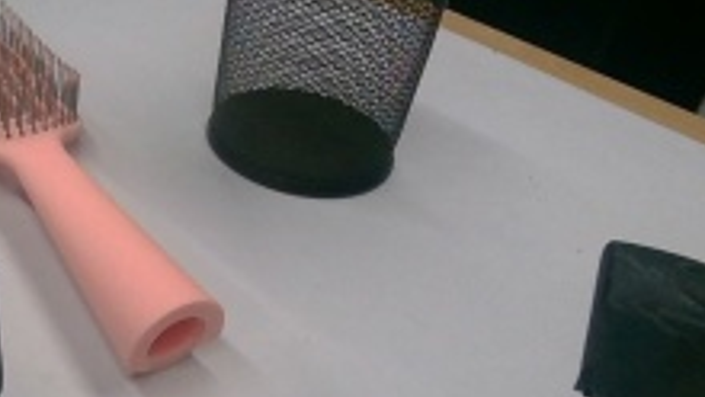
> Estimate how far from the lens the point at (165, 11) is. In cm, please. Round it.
41 cm.
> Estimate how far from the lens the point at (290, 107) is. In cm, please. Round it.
26 cm.
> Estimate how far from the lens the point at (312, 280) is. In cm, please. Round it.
24 cm.
